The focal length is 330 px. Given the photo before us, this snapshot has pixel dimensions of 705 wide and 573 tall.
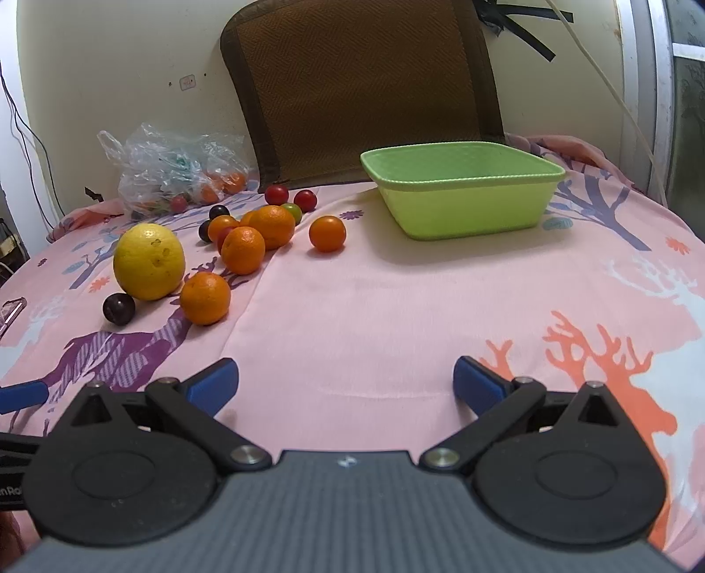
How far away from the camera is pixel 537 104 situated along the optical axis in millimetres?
390

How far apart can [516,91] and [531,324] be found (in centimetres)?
41.4

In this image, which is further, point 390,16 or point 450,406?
point 390,16

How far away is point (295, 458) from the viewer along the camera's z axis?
0.057 metres

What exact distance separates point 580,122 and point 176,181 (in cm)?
65.8

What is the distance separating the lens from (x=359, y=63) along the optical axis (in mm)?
396

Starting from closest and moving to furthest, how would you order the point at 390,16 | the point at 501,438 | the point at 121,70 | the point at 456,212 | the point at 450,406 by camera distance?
the point at 501,438 < the point at 450,406 < the point at 456,212 < the point at 390,16 < the point at 121,70

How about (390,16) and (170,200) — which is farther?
(170,200)

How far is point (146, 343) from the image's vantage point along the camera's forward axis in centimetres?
20.1

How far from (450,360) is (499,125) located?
0.411 metres

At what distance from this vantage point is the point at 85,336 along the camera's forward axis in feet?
0.720

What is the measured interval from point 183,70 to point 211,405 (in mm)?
583

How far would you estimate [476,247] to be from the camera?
0.243 metres

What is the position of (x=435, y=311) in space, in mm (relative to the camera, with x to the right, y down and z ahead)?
(53, 17, 189)

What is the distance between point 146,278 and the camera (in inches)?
8.88

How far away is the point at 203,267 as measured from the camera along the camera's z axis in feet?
0.929

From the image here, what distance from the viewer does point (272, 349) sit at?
18.1 centimetres

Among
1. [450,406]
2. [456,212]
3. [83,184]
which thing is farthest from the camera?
[83,184]

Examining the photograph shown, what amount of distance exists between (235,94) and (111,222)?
0.361 meters

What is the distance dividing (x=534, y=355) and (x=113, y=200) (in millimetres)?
761

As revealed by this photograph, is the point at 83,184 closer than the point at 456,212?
No

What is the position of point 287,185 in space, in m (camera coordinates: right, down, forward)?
(-0.083, -0.140, 0.451)

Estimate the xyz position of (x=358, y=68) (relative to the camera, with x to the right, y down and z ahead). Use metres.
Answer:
(0.018, -0.309, 0.400)
